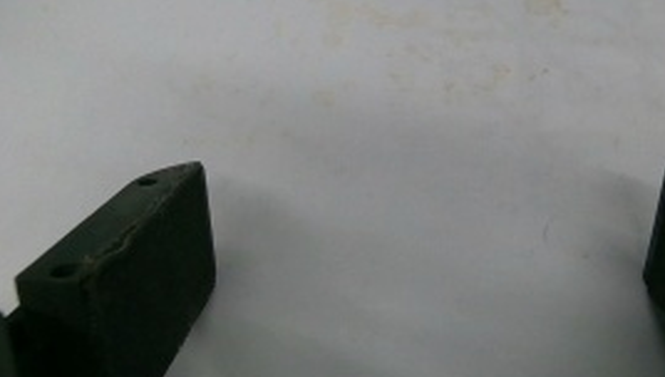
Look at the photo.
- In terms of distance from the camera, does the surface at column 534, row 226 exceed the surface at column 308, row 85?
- No.
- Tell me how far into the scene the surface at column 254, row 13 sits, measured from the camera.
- 6.6 in.
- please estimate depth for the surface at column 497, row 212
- 5.3 in.
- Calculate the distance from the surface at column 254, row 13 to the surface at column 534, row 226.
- 4.1 in.
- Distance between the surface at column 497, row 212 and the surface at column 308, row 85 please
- 2.5 in.
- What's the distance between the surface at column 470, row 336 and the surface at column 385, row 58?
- 3.1 in.
